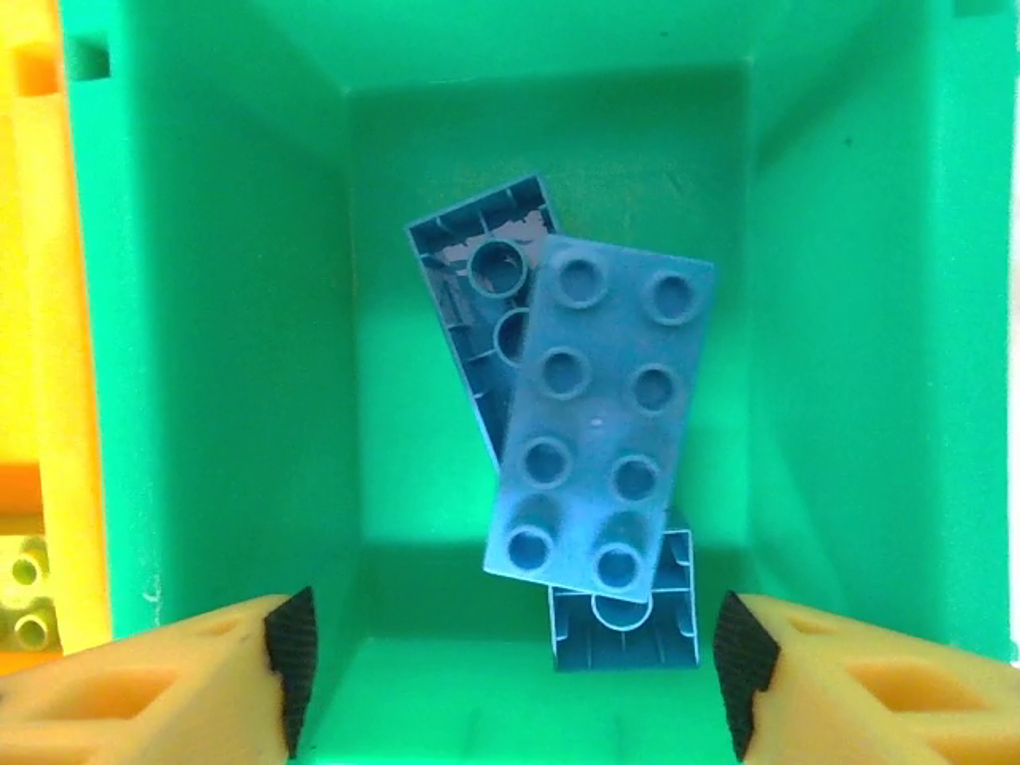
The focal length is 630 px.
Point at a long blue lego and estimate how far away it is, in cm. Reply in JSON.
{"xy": [617, 322], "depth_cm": 11.6}
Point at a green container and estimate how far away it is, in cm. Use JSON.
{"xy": [816, 147], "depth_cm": 10.6}
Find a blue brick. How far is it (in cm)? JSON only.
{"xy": [600, 633], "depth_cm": 14.1}
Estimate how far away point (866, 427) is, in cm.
9.2
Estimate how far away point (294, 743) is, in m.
0.088
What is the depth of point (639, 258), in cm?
11.4
